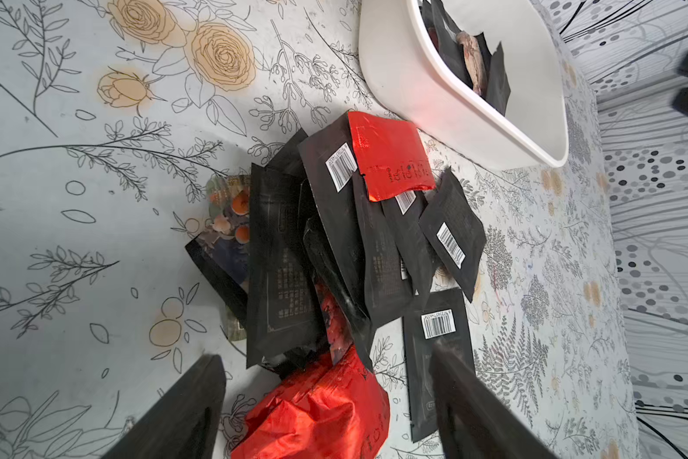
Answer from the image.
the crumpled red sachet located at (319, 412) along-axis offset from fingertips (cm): 1.9
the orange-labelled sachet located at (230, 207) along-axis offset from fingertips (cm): 5.6
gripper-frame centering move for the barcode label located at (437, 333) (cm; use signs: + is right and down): 9.1, 10.4
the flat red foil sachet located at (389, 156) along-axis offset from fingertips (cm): 12.0
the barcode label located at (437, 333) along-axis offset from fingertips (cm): 9.9
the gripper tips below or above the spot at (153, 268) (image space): below
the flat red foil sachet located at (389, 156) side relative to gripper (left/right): right
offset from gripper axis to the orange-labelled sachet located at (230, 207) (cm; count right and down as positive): -4.1, -2.4
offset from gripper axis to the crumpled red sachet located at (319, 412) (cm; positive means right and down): -0.1, 5.9
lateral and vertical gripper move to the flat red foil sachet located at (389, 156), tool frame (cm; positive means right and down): 4.5, -2.4
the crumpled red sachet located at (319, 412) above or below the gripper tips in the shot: below
